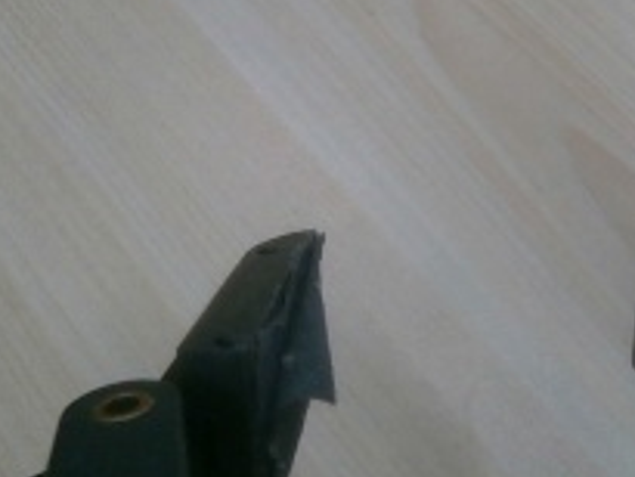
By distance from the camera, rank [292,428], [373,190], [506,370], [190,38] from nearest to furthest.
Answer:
1. [292,428]
2. [506,370]
3. [373,190]
4. [190,38]

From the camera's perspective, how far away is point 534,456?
160 millimetres

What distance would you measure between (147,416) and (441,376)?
0.113 metres

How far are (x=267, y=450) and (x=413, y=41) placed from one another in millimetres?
161

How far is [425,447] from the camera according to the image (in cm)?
16.2

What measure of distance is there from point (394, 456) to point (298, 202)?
7.2 centimetres

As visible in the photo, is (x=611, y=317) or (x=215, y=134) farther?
(x=215, y=134)

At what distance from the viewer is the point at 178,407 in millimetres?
69

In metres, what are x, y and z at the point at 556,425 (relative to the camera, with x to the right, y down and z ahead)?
(0.060, 0.047, 0.162)

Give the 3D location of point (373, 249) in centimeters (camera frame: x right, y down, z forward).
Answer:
(1.6, 0.3, 18.3)

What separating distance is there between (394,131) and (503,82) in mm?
39

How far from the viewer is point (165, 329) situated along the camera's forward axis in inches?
6.99

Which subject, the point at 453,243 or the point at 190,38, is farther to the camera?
the point at 190,38

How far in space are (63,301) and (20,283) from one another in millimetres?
12

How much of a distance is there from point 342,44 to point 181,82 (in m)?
0.049

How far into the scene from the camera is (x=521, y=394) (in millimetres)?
166

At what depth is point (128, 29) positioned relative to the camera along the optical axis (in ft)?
0.702

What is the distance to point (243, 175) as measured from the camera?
19.3 centimetres

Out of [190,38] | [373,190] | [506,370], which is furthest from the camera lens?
[190,38]

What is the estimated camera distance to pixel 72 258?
186mm

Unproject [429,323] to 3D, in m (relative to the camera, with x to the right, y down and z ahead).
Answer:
(0.030, 0.022, 0.174)

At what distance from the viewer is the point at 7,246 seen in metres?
0.188

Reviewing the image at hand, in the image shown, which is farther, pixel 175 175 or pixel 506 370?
pixel 175 175
